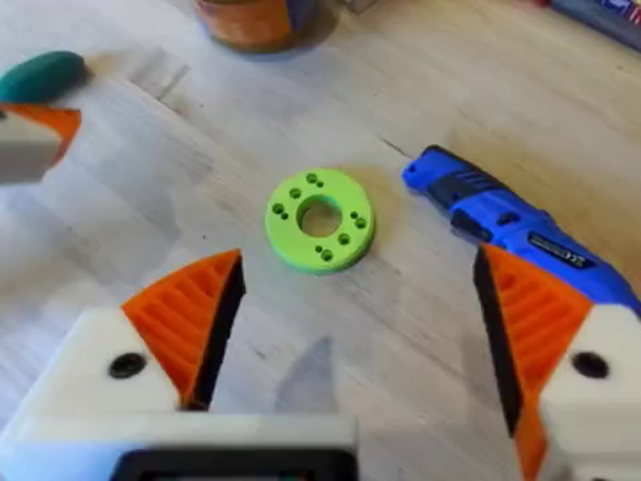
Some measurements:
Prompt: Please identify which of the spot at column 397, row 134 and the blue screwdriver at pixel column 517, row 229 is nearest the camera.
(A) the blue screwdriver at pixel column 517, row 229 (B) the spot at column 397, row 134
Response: (A) the blue screwdriver at pixel column 517, row 229

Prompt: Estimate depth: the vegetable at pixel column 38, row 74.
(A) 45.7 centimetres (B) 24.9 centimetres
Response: (A) 45.7 centimetres

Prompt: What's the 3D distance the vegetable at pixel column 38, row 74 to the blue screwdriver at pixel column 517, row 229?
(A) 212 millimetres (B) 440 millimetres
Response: (B) 440 millimetres

